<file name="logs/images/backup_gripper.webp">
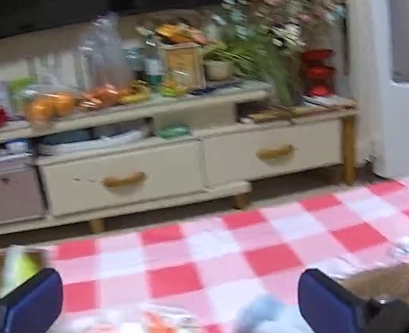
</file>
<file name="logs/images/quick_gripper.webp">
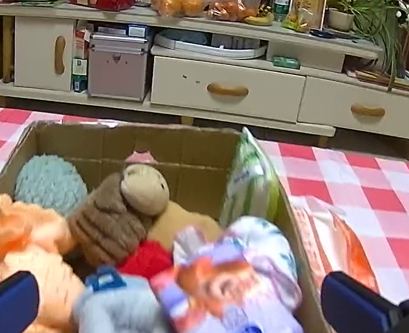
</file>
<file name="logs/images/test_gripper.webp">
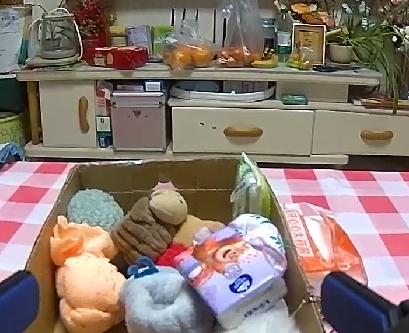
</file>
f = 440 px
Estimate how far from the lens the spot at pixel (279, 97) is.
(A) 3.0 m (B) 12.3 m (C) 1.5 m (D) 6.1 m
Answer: C
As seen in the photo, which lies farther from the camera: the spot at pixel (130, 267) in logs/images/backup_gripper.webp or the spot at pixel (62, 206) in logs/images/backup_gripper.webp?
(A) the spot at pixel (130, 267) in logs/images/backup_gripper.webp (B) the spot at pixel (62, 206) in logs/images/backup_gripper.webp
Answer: B
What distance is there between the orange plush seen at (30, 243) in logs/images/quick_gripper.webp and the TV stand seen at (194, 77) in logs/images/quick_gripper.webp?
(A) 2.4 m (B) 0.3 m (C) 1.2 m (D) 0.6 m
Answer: C
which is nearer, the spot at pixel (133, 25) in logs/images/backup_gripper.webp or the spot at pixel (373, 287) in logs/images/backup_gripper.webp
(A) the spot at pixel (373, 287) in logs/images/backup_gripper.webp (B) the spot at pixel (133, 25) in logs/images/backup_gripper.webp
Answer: A
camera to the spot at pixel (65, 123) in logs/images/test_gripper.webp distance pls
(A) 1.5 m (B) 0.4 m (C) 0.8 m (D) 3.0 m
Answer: A
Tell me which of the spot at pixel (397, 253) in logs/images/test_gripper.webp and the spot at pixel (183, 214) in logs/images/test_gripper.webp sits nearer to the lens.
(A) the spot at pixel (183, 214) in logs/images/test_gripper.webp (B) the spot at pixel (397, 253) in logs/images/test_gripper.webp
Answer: A
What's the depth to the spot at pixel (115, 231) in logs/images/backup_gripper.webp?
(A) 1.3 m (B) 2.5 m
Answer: A
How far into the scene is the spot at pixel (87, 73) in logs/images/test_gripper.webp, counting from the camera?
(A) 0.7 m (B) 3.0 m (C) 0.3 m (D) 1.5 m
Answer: D
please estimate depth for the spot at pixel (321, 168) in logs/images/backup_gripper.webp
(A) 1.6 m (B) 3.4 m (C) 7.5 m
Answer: A
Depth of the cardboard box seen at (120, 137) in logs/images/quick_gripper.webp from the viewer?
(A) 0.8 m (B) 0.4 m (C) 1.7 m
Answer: B
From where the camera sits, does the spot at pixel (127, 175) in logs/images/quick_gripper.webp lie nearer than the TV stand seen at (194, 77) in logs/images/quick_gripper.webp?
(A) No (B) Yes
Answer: B
